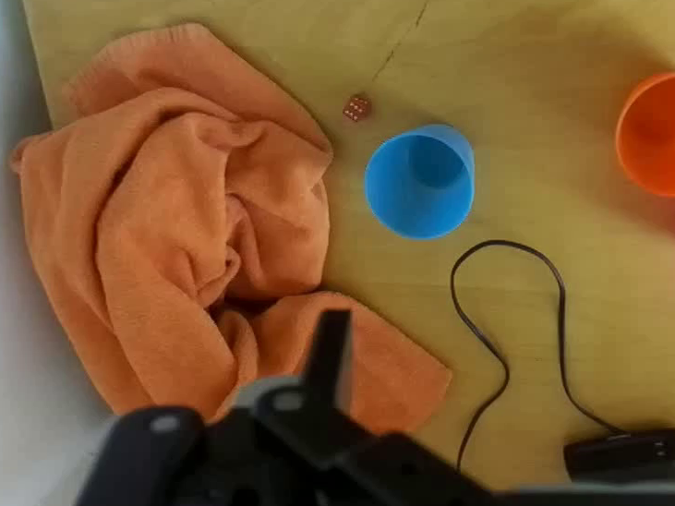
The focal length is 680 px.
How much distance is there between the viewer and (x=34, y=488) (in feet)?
2.211

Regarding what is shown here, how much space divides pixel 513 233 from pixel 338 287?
0.164m

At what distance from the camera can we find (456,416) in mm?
622

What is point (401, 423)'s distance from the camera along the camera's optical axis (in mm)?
609

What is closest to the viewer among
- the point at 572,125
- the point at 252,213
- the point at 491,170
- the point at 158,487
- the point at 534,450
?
the point at 158,487

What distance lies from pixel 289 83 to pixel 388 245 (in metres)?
0.155

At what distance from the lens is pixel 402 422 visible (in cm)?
60.9

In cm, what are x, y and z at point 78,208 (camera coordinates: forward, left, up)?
(52.9, 19.1, 3.3)

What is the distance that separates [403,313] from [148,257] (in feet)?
0.718

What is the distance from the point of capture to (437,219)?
494 millimetres

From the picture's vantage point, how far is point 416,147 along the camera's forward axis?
0.536 meters

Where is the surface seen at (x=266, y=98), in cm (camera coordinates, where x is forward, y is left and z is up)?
(54.9, 5.5, 12.3)

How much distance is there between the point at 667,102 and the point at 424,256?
222 millimetres

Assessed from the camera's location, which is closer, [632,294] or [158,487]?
[158,487]

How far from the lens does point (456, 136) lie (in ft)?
1.607

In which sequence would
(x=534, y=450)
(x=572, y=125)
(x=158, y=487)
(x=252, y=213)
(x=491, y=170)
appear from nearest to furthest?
(x=158, y=487) → (x=572, y=125) → (x=491, y=170) → (x=252, y=213) → (x=534, y=450)

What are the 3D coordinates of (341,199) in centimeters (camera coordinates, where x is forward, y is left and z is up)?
(57.5, -0.4, 4.5)

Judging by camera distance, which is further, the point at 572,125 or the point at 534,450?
the point at 534,450

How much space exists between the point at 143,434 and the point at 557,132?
0.455 meters

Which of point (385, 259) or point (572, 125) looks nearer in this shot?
point (572, 125)

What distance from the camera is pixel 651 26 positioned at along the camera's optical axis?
45.4 cm

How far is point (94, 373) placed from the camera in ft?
1.959

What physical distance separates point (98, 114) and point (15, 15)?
0.473 ft
